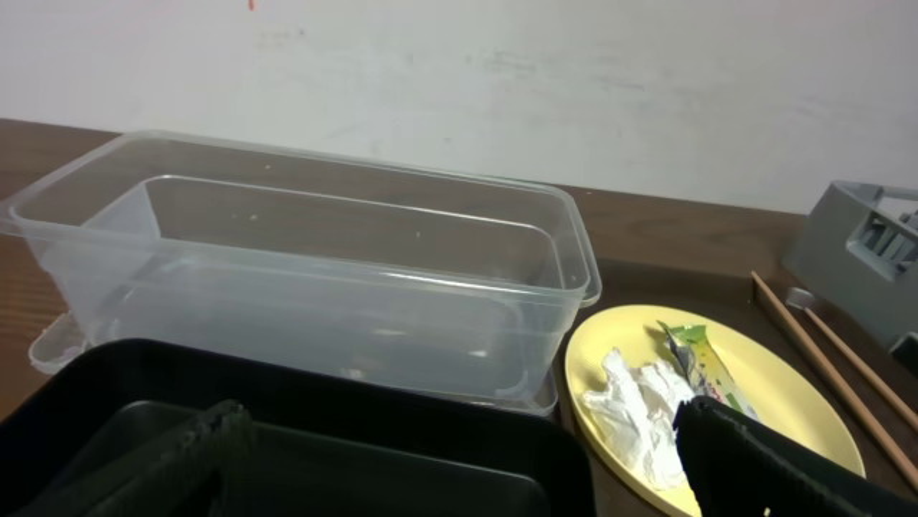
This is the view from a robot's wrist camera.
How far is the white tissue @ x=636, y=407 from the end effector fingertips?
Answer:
0.216 meters
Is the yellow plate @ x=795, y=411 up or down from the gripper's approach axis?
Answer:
down
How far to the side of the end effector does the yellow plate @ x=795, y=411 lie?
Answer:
right: 0.234 meters
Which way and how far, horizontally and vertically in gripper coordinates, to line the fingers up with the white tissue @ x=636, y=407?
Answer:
right: 0.104 meters; down: 0.129 meters
